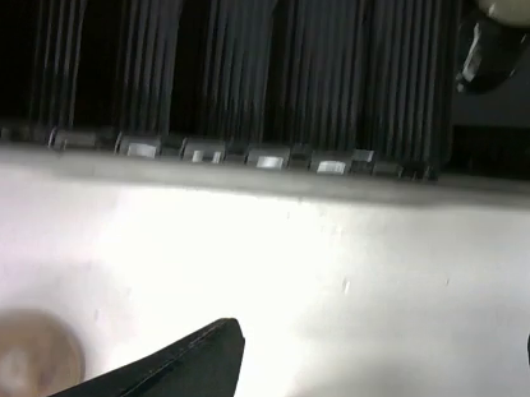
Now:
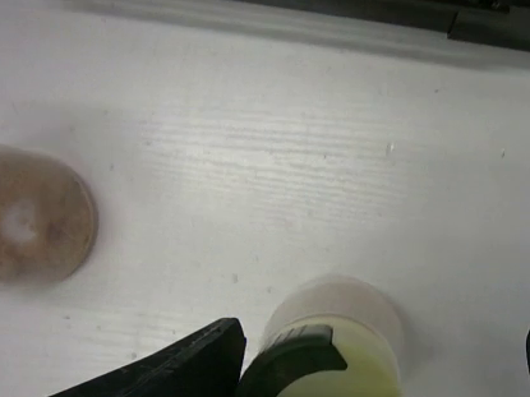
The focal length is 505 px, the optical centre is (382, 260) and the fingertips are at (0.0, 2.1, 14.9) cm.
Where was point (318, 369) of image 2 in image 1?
out of view
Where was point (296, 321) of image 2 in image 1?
out of view
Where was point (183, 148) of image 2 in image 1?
[161, 294]
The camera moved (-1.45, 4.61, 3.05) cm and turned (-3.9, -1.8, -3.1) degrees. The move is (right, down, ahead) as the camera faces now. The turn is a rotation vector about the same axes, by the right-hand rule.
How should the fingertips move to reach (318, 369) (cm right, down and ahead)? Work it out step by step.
Match in image 1: out of view, so can't triangulate
Depth: about 13.0 cm
Right of the camera = (x - centre x) * depth / focal length = (318 - 382) * 13.0 / 505 = -1.6 cm
Down from the camera = (y - centre y) * depth / focal length = (369 - 260) * 13.0 / 505 = 2.8 cm
Offset = (right, down, depth) - fingertips = (-1.6, 2.8, 13.0) - (0.0, 2.1, 14.9) = (-1.6, 0.7, -1.9) cm
Would the fingertips close on that exact spot? yes
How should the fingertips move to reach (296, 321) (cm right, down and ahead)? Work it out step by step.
Match in image 1: out of view, so can't triangulate
Depth: about 15.1 cm
Right of the camera = (x - centre x) * depth / focal length = (296 - 382) * 15.1 / 505 = -2.6 cm
Down from the camera = (y - centre y) * depth / focal length = (321 - 260) * 15.1 / 505 = 1.8 cm
Offset = (right, down, depth) - fingertips = (-2.6, 1.8, 15.1) - (0.0, 2.1, 14.9) = (-2.6, -0.3, 0.2) cm
Would the fingertips close on that exact spot? maybe
